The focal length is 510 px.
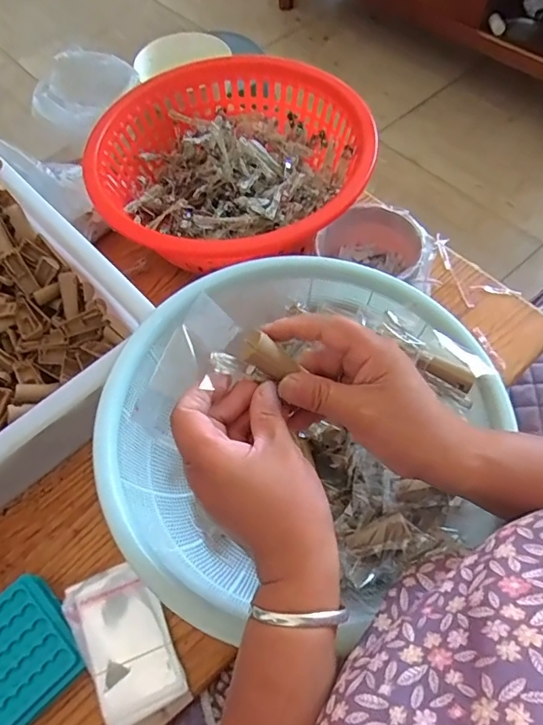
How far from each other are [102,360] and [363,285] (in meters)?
0.252

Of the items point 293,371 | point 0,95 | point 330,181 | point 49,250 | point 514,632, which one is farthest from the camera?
point 0,95

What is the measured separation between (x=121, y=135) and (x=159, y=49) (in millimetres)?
228

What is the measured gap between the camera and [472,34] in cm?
144.1

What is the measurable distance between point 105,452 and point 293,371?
0.543ft

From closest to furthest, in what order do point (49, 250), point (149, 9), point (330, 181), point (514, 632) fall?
1. point (514, 632)
2. point (49, 250)
3. point (330, 181)
4. point (149, 9)

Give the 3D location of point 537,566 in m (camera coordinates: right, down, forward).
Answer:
(0.125, 0.096, 0.241)

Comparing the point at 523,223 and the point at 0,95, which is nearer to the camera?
the point at 523,223

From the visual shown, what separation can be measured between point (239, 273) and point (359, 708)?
36.3 centimetres

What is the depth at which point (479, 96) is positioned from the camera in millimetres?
1597

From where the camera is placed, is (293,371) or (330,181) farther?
(330,181)

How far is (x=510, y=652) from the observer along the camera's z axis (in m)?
0.202

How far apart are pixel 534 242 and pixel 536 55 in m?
0.515

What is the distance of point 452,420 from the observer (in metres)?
0.326

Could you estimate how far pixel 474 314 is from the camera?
588 mm

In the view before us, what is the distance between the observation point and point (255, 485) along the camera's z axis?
0.293m

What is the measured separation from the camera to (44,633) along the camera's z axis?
42.5 centimetres

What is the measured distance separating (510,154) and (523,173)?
0.081m

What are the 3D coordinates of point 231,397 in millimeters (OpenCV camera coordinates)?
(-26, 23, 335)

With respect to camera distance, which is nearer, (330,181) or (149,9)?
(330,181)

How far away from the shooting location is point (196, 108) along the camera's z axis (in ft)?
2.225

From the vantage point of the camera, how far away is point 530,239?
1.344 metres

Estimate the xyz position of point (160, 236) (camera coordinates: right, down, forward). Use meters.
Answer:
(-0.112, -0.127, 0.517)
